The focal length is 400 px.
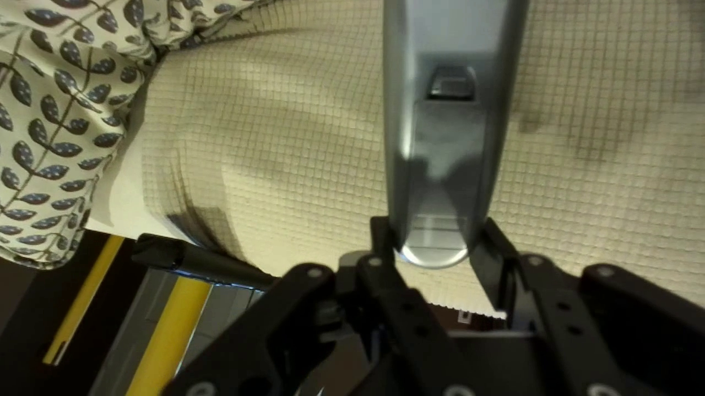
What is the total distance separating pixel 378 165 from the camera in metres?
0.285

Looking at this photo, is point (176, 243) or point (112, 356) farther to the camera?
point (112, 356)

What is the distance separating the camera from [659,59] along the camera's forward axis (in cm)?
24.6

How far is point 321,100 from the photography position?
0.294 metres

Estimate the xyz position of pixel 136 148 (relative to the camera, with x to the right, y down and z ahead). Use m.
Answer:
(-0.187, -0.044, 0.347)

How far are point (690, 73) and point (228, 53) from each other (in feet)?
1.014

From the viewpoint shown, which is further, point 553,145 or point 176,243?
point 176,243

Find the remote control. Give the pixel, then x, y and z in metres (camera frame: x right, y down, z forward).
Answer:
(449,132), at (0.029, -0.021, 0.124)

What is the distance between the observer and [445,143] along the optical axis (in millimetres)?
127

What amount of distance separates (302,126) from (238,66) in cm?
7.2

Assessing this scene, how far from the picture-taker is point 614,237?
245mm

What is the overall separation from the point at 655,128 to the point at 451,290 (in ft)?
0.518

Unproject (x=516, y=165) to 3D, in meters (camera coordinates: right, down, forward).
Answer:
(0.104, -0.022, 0.259)

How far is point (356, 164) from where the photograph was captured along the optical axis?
28.9cm

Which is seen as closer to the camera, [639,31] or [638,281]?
[638,281]

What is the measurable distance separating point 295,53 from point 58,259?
0.915ft

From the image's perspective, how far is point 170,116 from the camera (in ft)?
1.064

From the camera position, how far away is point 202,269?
321mm
